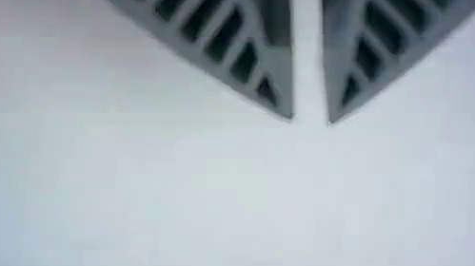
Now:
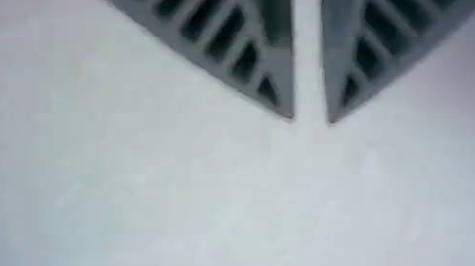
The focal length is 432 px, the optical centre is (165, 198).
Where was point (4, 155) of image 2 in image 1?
out of view
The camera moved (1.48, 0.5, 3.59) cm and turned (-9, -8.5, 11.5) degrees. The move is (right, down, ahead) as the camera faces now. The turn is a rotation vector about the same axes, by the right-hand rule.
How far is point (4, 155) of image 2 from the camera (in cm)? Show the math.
Same point in image 1: out of view, so can't triangulate
Depth ≈ 19.4 cm
